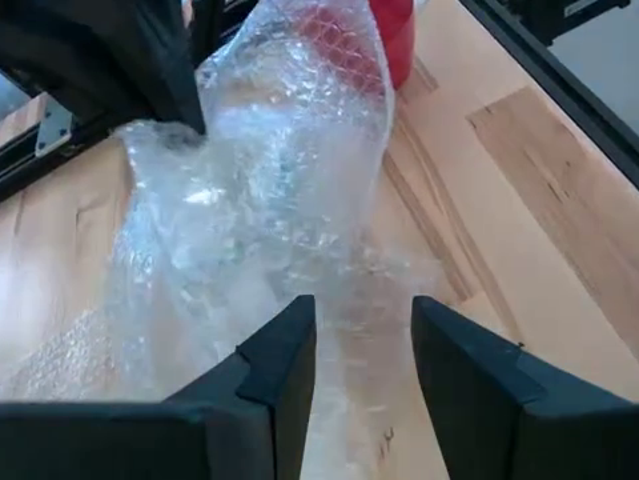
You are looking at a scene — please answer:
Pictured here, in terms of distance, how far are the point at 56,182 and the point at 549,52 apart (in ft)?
1.624

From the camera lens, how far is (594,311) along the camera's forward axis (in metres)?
0.209

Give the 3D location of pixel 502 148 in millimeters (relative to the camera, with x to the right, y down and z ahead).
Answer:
(117, -58, 272)

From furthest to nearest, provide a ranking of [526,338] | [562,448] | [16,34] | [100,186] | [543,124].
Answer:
[100,186]
[543,124]
[526,338]
[16,34]
[562,448]

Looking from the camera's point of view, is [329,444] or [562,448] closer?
[562,448]

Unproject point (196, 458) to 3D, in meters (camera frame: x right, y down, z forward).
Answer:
(-0.010, 0.018, 0.035)

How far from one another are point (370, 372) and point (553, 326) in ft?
0.322

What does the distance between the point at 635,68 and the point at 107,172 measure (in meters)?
1.299

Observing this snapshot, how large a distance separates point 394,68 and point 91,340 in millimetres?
315

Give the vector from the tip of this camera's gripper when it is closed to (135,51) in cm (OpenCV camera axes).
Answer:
(-7.4, -8.3, 3.5)

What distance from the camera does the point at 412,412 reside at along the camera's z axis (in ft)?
0.728

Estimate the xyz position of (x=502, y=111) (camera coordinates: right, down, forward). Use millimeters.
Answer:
(122, -86, 285)

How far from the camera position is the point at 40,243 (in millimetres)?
439

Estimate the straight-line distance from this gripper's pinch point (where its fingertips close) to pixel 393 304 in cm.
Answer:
14.9

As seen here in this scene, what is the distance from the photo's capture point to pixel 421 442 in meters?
0.214

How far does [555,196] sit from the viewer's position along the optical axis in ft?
0.799

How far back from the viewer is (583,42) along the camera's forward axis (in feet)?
3.974

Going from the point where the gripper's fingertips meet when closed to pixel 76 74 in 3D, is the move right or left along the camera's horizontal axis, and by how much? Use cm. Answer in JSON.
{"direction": "left", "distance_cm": 9.6}

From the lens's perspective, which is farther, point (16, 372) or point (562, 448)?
point (16, 372)

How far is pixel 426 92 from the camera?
0.320 metres

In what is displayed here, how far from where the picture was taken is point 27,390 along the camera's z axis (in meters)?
0.347

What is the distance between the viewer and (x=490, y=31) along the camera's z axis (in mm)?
324

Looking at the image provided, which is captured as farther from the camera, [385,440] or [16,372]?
[16,372]

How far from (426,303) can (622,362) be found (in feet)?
0.511

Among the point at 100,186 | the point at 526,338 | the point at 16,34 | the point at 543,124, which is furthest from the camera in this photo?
the point at 100,186

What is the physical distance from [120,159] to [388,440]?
0.382 metres

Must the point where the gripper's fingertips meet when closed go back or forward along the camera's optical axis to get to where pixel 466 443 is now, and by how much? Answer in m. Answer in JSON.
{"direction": "back", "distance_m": 0.036}
